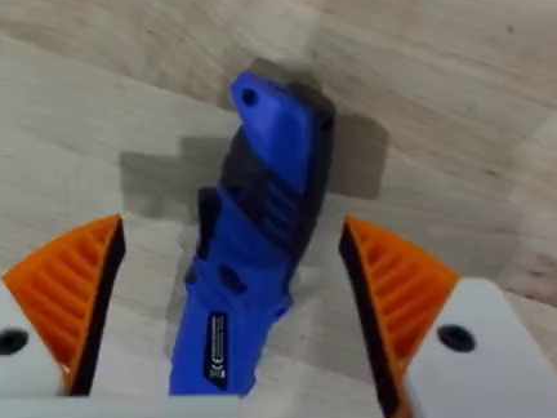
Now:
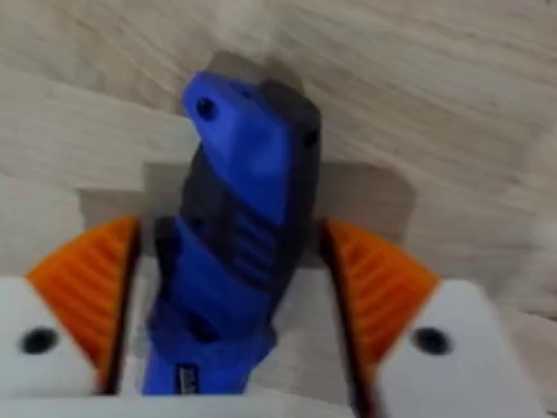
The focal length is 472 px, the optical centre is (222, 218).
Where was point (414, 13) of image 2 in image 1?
[410, 34]
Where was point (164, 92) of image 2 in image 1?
[211, 88]
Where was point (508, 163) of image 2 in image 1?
[486, 157]
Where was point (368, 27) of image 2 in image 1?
[374, 44]
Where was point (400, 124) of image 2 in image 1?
[398, 122]
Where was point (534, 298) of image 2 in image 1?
[510, 278]
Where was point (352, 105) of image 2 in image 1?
[360, 104]
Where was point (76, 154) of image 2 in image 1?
[135, 137]
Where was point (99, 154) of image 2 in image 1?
[154, 137]
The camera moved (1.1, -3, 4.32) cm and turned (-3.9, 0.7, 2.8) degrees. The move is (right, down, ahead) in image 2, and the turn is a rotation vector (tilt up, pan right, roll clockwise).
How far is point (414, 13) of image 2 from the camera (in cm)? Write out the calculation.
In image 1: (410, 34)
Lens distortion: small
With the camera's turn undone = (410, 34) rotated by (3.9, -0.7, -2.8) degrees = (399, -12)
Shift in y = -12 - 13 = -25 px
Pixels from centre = -12 - 218 = -230 px
Depth = (focal length * move down - pixels from centre * move ahead) / shift = (472 * (-3) - (-230) * 4.32) / (-25) = (-1416 - (-993.6)) / (-25) = -422.4 / (-25) = 16.9 cm
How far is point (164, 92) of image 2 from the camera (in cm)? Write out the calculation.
In image 1: (211, 88)
Lens distortion: small
With the camera's turn undone = (211, 88) rotated by (3.9, -0.7, -2.8) degrees = (198, 54)
Shift in y = 54 - 92 = -38 px
Pixels from centre = 54 - 218 = -164 px
Depth = (focal length * move down - pixels from centre * move ahead) / shift = (472 * (-3) - (-164) * 4.32) / (-38) = (-1416 - (-708.48)) / (-38) = -707.52 / (-38) = 18.6 cm
